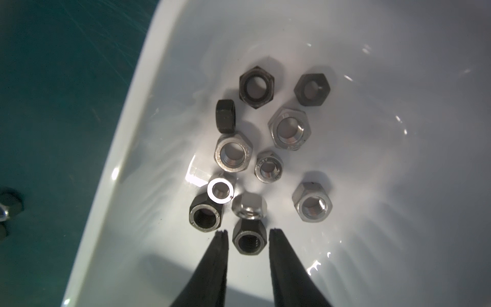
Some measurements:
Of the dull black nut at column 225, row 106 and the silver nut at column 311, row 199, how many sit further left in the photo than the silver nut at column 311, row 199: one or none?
One.
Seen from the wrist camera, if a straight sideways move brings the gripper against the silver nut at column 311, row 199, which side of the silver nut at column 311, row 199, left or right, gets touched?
Left.
